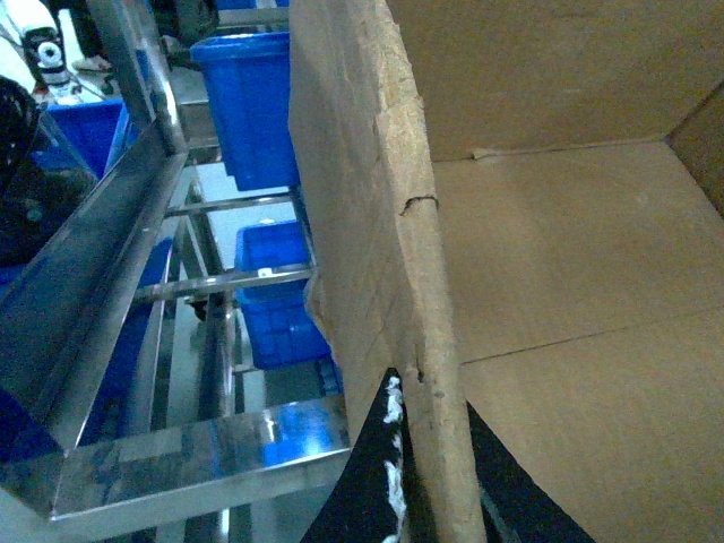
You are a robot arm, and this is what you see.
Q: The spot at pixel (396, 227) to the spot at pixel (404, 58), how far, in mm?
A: roughly 35 millimeters
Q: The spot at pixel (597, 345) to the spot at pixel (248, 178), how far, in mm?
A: roughly 472 millimeters
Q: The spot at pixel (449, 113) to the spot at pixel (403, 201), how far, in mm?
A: roughly 236 millimeters
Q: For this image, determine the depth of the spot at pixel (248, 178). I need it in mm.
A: roughly 593 millimeters
